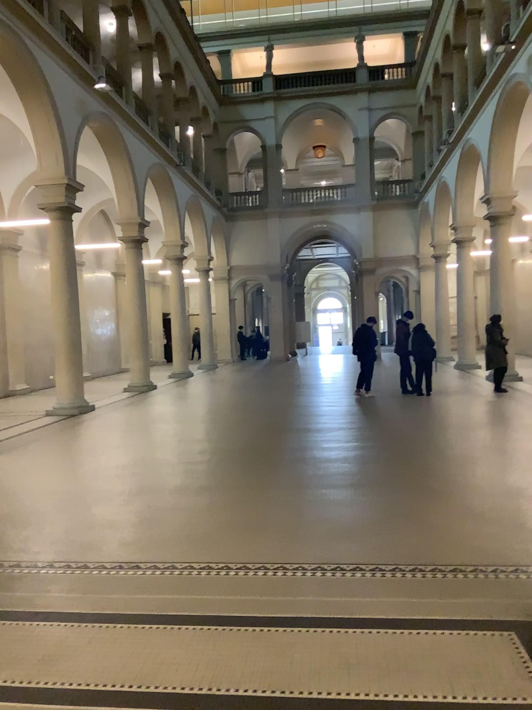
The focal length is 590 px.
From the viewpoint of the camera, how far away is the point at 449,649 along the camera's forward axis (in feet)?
9.21

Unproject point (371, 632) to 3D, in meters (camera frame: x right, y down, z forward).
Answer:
(0.54, 1.45, 3.00)

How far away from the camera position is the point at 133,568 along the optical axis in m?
3.87

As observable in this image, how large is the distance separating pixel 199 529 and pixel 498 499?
7.92ft

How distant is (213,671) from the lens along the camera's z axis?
106 inches

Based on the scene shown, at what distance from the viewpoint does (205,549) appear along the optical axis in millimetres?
4156

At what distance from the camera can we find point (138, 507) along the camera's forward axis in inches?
195

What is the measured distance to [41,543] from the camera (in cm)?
428

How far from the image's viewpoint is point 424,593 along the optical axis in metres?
3.38

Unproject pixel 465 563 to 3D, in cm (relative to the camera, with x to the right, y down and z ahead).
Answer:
(127, 137, 372)

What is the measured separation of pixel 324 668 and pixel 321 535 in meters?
1.66

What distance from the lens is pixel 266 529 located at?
4477mm

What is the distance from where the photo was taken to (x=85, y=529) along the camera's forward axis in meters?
4.51

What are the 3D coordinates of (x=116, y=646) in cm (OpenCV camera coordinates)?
(-75, 150, 295)
